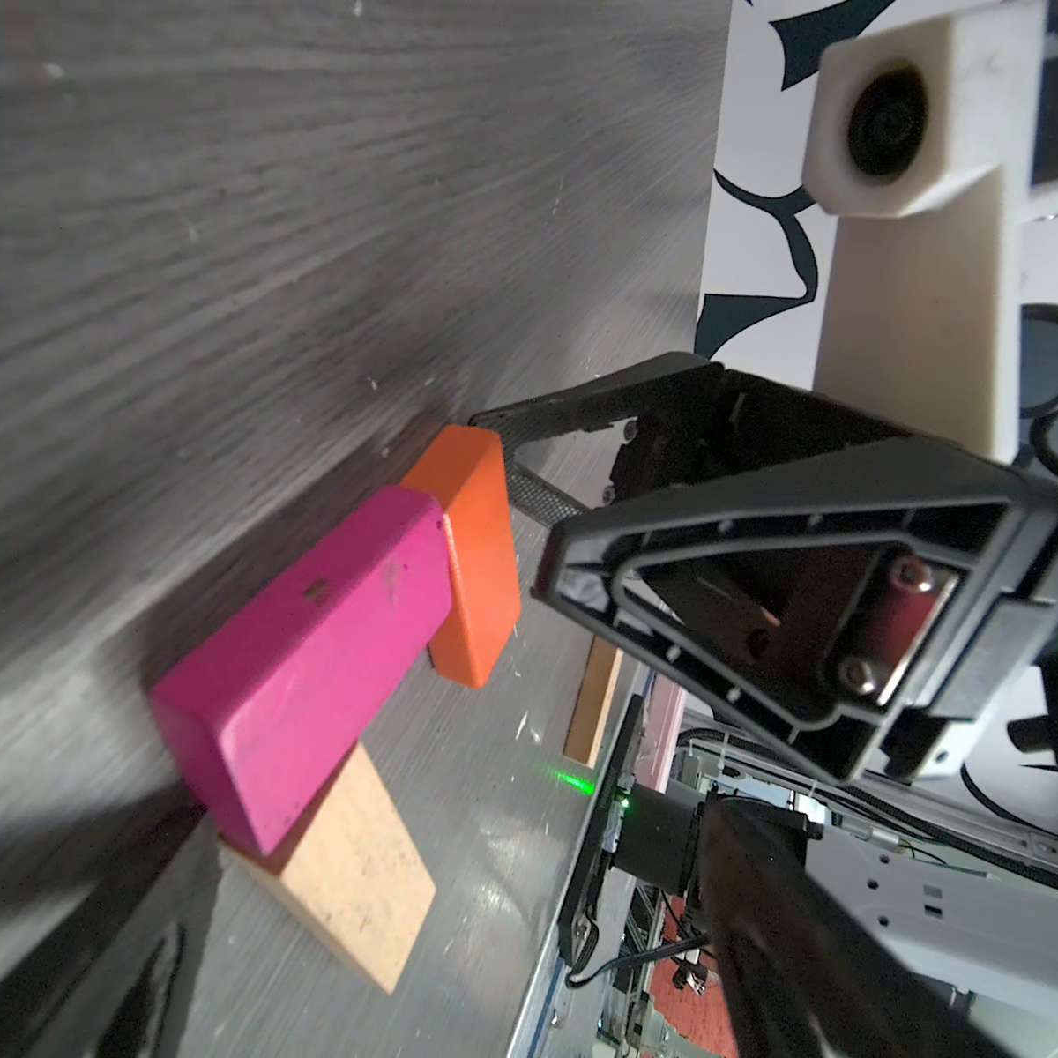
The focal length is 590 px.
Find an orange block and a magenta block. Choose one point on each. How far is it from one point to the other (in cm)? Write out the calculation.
Orange block: at (460, 468), depth ~ 12.5 cm
Magenta block: at (266, 703), depth ~ 8.2 cm
Offset across the image ~ 4.4 cm
Depth offset = 12.5 - 8.2 = 4.3 cm
Straight-line distance = sqrt(offset across the image**2 + depth offset**2) = sqrt(4.4**2 + 4.3**2) = 6.2 cm
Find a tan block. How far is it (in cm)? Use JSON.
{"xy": [349, 875], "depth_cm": 11.2}
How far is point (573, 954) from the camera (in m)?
0.416
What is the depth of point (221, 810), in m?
0.088
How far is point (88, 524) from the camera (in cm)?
7.1
